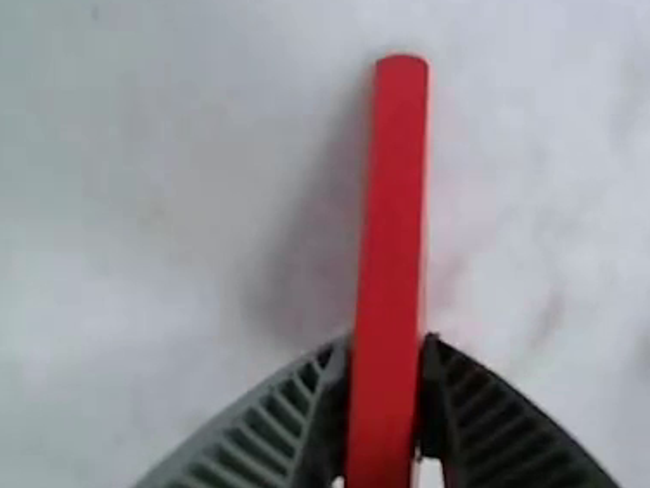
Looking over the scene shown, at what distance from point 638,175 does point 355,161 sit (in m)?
0.047

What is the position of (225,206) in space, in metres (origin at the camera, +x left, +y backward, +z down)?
(0.016, -0.131, -0.006)

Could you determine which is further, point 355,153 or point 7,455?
point 7,455

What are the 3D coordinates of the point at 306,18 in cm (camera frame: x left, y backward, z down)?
(0.3, -12.1, -3.5)

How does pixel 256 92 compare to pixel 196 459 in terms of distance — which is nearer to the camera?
pixel 196 459

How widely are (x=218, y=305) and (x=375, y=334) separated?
37 mm

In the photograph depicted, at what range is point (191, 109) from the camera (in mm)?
127

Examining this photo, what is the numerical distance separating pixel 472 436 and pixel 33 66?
0.285 feet

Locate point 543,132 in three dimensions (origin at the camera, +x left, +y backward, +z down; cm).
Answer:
(-3.5, -12.2, -1.8)

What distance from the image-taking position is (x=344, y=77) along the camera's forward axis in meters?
0.123

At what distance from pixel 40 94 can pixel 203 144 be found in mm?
26

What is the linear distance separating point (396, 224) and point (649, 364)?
0.189 feet

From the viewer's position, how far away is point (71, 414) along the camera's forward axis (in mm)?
147

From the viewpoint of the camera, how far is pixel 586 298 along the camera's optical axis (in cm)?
13.1

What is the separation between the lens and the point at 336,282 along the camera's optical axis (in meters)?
0.134

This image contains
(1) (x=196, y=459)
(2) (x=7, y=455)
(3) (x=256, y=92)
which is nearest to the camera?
(1) (x=196, y=459)

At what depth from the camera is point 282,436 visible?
0.336 feet

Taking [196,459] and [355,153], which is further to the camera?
[355,153]

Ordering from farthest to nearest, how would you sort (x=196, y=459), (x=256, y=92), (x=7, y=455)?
1. (x=7, y=455)
2. (x=256, y=92)
3. (x=196, y=459)

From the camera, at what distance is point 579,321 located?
133 mm

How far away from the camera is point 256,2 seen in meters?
0.121

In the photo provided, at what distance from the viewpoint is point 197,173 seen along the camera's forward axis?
130 mm
